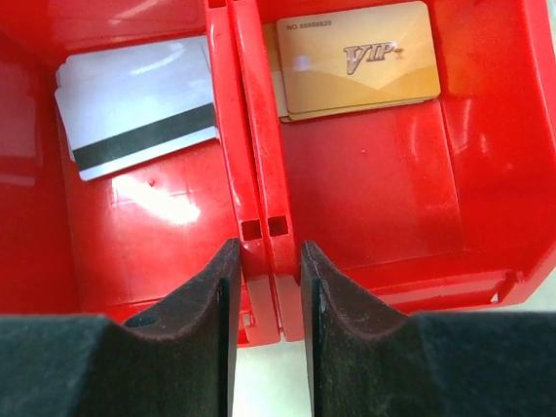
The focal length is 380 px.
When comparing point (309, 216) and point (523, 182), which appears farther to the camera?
point (309, 216)

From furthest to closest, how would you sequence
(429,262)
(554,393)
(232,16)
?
1. (429,262)
2. (232,16)
3. (554,393)

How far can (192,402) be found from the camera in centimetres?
6.5

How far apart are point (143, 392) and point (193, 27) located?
0.196 m

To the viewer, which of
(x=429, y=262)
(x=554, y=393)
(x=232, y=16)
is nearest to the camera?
(x=554, y=393)

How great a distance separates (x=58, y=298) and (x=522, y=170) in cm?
23.0

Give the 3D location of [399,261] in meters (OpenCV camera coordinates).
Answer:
(0.066, 0.029, 0.209)

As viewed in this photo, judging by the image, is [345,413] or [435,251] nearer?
[345,413]

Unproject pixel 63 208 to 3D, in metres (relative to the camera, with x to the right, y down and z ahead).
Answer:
(-0.117, 0.000, 0.205)

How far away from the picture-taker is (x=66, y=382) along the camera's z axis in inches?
1.22

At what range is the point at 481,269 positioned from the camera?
6.86 inches

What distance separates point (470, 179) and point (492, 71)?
0.178ft

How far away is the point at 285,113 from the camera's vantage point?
0.202 meters

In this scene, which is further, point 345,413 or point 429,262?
point 429,262

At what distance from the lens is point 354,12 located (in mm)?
203

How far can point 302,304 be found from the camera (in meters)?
0.139

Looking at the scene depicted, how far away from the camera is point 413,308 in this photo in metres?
0.176

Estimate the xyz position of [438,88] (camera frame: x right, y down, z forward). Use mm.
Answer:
(86, -64, 204)

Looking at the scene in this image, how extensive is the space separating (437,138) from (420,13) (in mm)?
68

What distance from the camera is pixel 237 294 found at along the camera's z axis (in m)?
0.118

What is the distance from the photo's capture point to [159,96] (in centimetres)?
20.6

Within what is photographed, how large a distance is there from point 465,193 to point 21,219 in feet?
0.732
